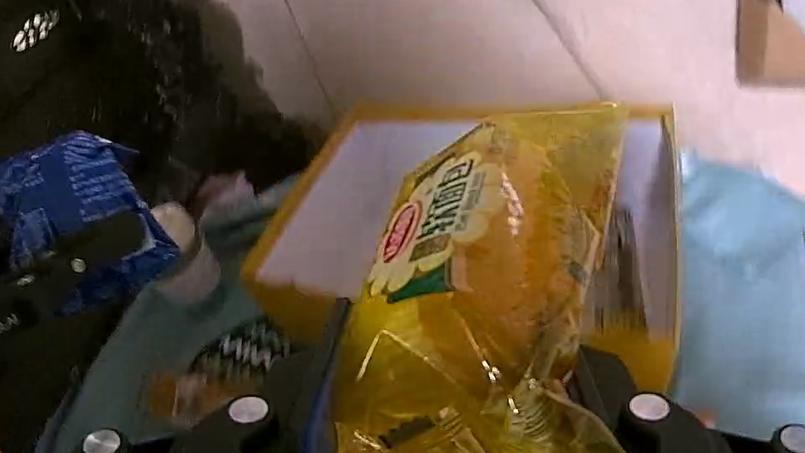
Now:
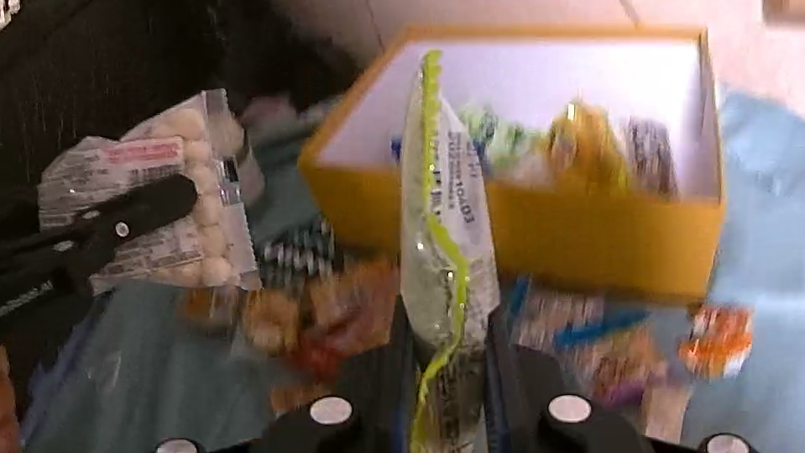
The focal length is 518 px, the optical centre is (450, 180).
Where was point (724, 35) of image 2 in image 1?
[694, 101]
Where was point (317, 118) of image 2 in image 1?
[271, 202]
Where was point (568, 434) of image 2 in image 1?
on the gripper
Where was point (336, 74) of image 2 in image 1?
[287, 153]
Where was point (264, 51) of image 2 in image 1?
[215, 129]
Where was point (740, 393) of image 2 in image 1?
out of view
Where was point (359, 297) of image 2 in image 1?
hidden
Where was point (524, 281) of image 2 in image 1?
hidden
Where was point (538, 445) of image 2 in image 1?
on the gripper
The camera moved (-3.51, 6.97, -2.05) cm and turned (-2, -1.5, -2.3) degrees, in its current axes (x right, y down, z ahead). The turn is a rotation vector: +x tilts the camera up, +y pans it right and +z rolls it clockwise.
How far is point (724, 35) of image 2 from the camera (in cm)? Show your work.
Same point in image 1: (694, 101)
Lens distortion: too large to triangulate
Depth by eye ≈ 49.2 cm
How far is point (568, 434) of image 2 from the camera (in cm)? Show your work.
Same point in image 1: it moves with the camera, so can't triangulate
Depth by eye ≈ 7.0 cm
